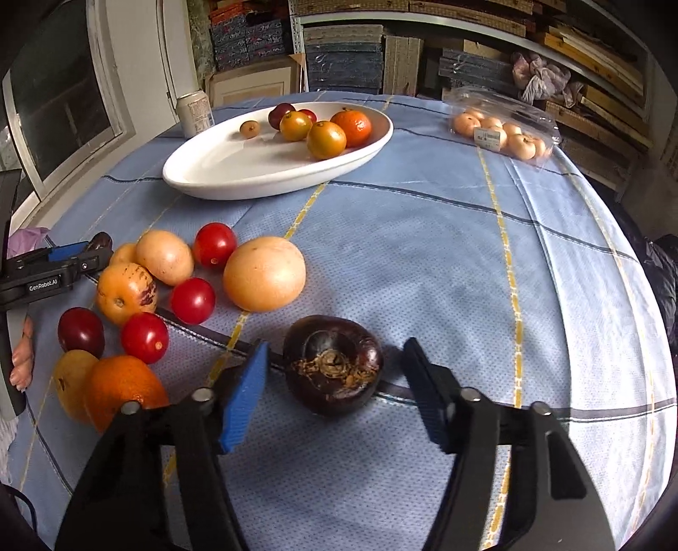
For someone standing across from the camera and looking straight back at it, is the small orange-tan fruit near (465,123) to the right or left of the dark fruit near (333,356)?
left
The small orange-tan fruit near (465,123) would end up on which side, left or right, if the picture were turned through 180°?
left
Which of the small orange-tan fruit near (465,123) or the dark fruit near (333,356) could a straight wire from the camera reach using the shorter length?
the dark fruit
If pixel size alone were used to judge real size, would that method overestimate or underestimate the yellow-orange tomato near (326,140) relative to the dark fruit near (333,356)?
underestimate
